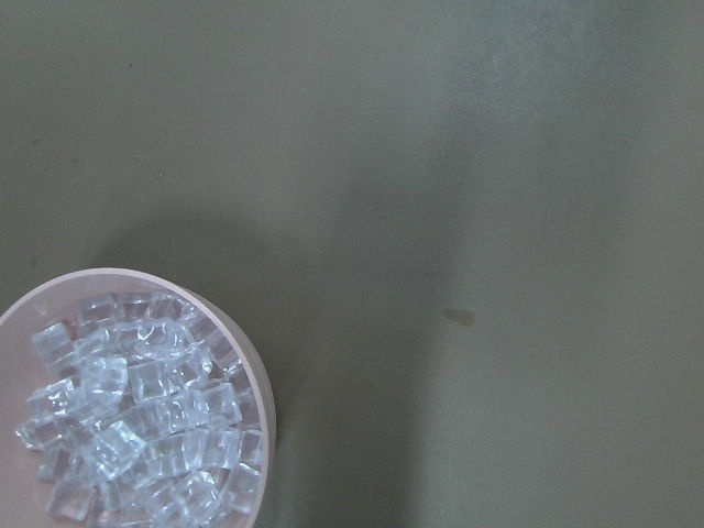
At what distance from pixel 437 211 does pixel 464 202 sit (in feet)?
0.066

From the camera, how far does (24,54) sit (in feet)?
1.402

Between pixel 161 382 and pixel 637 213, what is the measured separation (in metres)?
0.334

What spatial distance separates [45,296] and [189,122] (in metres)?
0.168

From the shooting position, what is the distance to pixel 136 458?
0.322m

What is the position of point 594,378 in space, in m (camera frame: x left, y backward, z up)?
(-0.162, -0.342, -0.079)

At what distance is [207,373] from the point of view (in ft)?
1.091

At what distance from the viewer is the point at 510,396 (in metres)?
0.351

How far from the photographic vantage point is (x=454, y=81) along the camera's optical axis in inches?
14.38

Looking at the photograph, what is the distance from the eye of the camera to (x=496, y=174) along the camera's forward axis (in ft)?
1.174

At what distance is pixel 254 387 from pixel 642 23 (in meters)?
0.349

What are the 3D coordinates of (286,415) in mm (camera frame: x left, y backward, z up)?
(50, -377, -113)

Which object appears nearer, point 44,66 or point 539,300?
point 539,300

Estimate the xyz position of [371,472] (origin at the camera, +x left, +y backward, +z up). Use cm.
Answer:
(-1.3, -36.5, -15.1)

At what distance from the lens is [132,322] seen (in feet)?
1.118

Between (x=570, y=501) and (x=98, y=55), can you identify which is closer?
(x=570, y=501)

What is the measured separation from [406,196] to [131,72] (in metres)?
0.245

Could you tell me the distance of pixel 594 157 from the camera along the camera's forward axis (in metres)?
0.347

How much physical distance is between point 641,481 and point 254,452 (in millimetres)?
255

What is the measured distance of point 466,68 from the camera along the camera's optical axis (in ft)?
1.195
